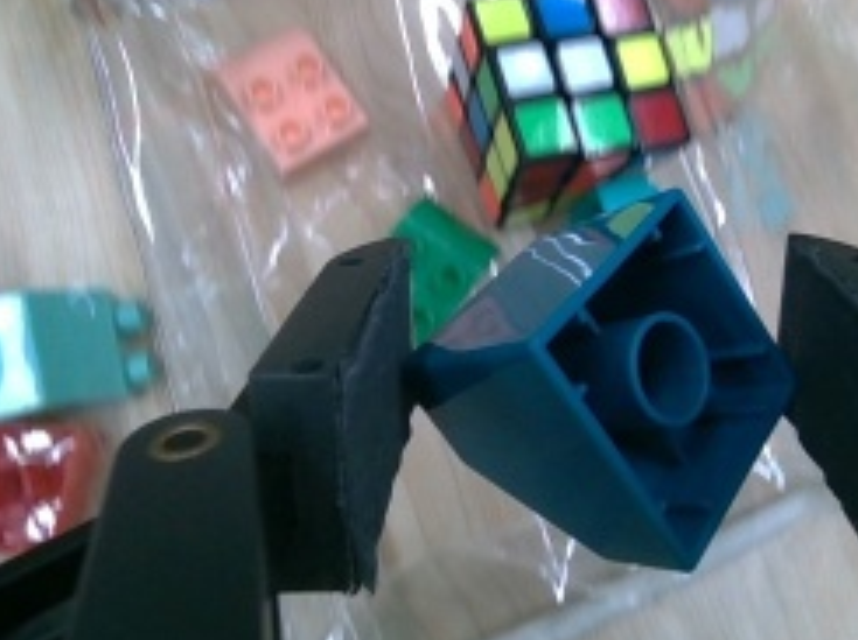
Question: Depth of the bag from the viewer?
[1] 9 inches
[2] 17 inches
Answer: [1] 9 inches

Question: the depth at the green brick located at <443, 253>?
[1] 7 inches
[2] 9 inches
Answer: [2] 9 inches

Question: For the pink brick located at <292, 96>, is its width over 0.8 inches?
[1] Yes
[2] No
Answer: [1] Yes

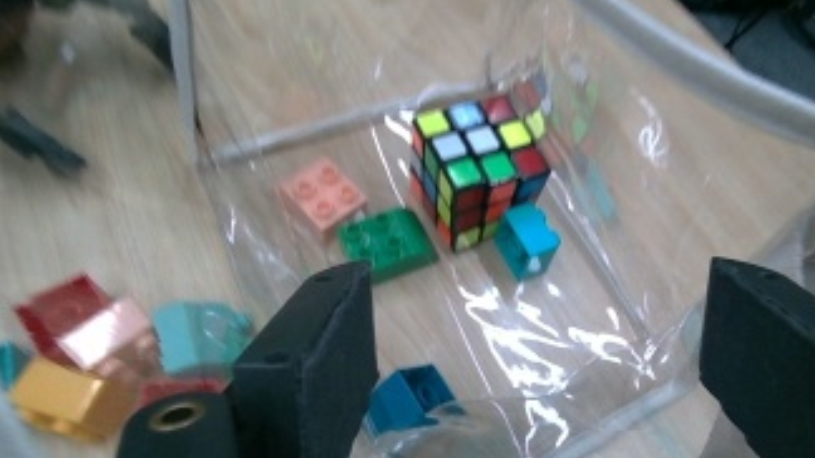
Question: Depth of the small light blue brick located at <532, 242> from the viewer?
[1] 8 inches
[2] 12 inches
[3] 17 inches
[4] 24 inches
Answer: [2] 12 inches

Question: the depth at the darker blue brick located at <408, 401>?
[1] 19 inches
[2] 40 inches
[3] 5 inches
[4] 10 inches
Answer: [4] 10 inches

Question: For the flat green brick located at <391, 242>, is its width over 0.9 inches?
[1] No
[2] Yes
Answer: [2] Yes

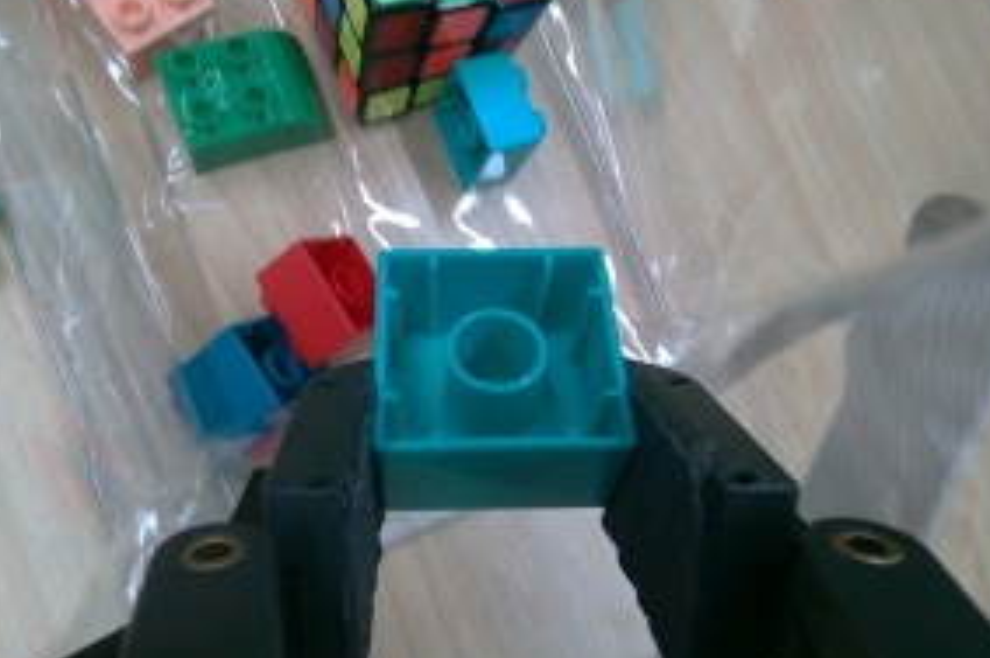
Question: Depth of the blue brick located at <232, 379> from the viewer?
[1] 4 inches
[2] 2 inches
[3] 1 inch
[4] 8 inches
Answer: [4] 8 inches

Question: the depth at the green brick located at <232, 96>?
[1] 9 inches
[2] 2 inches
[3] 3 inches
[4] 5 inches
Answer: [1] 9 inches

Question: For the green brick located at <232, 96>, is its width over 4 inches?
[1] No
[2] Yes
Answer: [1] No

